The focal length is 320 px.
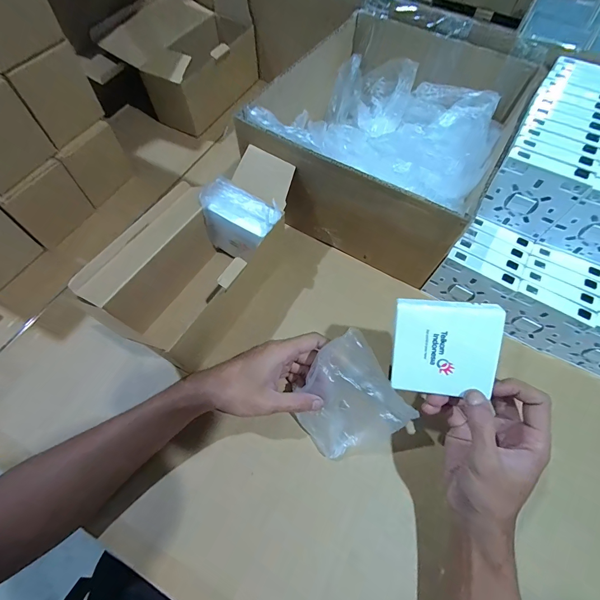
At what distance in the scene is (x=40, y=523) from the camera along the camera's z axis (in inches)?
10.45

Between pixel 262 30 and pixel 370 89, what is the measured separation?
0.240 metres

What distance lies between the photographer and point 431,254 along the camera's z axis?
398 mm

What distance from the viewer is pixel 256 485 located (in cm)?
34.1

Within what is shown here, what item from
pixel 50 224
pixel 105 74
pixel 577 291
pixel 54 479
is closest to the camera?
pixel 54 479

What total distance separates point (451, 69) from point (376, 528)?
63.6 cm

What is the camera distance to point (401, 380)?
297mm

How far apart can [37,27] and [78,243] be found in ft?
0.851

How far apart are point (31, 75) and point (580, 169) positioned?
61.4cm

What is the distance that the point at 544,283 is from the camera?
371mm

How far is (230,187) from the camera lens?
39.2 centimetres

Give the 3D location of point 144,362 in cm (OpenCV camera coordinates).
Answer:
(-19.7, 8.0, 40.0)

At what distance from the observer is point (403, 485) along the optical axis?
1.120 feet

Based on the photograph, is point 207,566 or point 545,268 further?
point 545,268

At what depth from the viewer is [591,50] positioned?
1.628 metres

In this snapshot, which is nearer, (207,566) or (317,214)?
(207,566)

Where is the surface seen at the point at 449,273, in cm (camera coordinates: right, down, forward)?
(19.1, -3.3, 40.5)

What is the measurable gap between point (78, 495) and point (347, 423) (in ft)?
0.852

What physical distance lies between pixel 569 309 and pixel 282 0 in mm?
674

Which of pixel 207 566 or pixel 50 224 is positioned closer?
pixel 207 566

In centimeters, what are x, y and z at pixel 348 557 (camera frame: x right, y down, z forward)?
(4.9, 25.9, 31.8)

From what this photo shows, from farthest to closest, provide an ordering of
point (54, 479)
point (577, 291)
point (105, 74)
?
1. point (105, 74)
2. point (577, 291)
3. point (54, 479)

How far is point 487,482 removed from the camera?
0.255 metres
